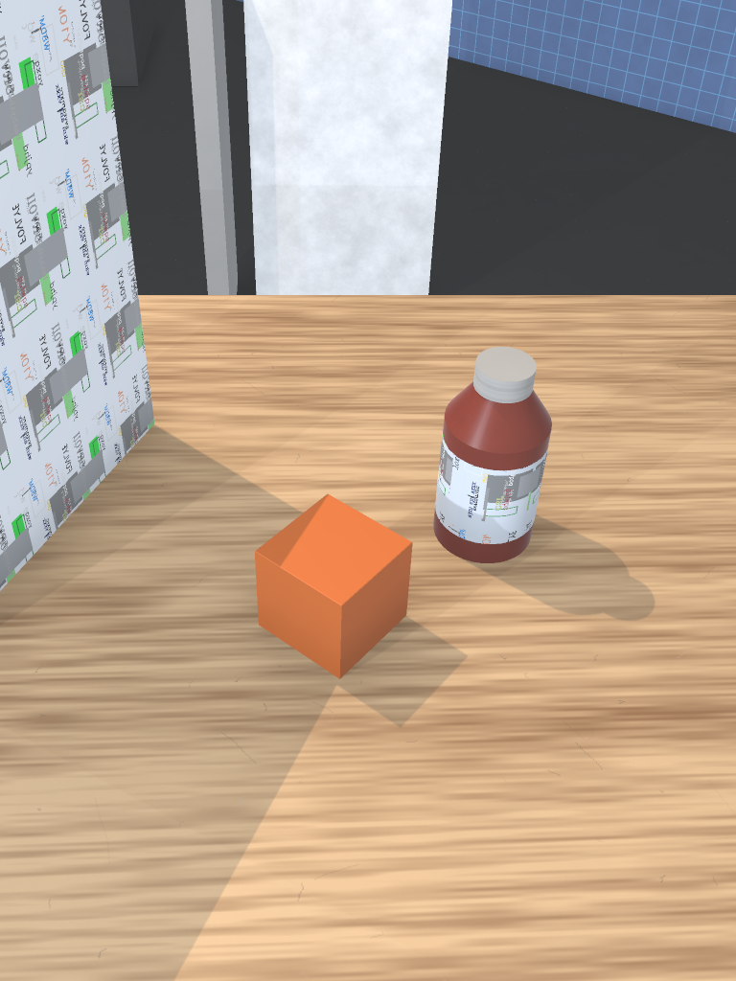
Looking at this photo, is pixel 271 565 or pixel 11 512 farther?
pixel 11 512

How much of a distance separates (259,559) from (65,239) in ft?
0.602

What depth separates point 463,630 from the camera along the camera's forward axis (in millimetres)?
549

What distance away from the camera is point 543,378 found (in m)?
0.715

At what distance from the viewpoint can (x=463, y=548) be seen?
582 mm

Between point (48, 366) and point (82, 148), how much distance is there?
108 mm

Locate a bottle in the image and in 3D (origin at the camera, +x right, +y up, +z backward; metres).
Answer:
[492,460], at (0.062, 0.015, -0.536)

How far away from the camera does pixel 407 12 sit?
188.0cm

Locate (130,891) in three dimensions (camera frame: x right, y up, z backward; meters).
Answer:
(-0.097, -0.165, -0.440)

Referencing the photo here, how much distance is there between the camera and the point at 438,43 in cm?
191.9

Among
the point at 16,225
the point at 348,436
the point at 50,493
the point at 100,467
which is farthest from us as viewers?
the point at 348,436

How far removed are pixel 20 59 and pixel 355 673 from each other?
31.6 centimetres

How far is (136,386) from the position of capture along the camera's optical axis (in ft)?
2.068

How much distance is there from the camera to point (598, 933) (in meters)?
0.433

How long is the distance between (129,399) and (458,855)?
0.323 meters

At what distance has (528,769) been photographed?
489 mm

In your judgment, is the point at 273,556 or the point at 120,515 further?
the point at 120,515

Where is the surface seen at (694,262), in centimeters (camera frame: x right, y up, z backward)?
(76.0, 53.3, -249.6)
